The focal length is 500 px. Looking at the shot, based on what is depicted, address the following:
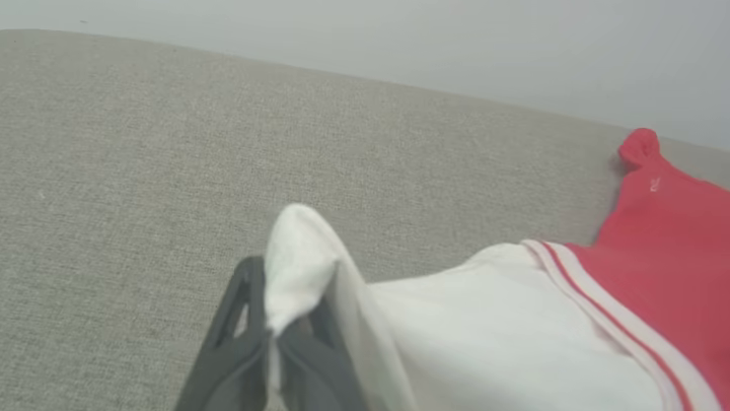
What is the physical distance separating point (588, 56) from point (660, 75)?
9.4 cm

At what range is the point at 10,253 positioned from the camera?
20.5cm

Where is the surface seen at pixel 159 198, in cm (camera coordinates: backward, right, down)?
(-25.2, -10.8, -0.4)

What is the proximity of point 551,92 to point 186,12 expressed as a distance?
46.6 cm

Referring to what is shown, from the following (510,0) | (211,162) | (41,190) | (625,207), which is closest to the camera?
(41,190)

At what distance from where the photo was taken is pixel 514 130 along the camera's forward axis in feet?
1.340

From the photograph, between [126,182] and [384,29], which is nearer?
[126,182]

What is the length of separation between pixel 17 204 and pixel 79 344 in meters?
0.096

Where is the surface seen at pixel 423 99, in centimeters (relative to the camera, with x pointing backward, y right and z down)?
(-43.2, 4.7, -8.8)

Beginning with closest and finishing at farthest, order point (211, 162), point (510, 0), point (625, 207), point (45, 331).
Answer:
point (45, 331), point (211, 162), point (625, 207), point (510, 0)

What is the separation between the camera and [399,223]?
0.908 ft

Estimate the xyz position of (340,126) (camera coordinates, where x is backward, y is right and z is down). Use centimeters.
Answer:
(-35.6, -1.8, -5.6)

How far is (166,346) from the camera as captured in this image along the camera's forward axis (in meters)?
0.188

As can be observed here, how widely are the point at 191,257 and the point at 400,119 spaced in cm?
21.4

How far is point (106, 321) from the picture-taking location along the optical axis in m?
0.190

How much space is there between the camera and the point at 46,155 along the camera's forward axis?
10.30 inches

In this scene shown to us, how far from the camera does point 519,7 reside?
605 mm

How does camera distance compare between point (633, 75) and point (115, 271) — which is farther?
point (633, 75)

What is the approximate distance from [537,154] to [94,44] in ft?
1.221

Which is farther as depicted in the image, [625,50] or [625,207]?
[625,50]

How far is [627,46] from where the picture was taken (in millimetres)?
631

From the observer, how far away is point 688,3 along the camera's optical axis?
1.981ft

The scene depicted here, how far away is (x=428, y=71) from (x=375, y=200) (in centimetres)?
40.0
